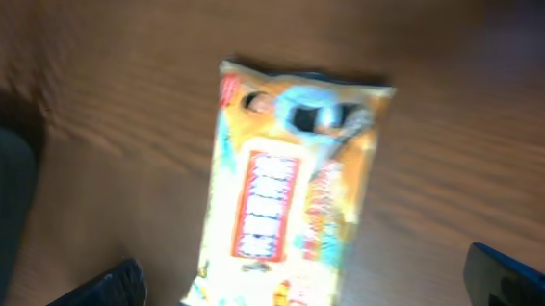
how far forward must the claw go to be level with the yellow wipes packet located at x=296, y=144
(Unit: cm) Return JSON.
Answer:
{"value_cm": 13.5}
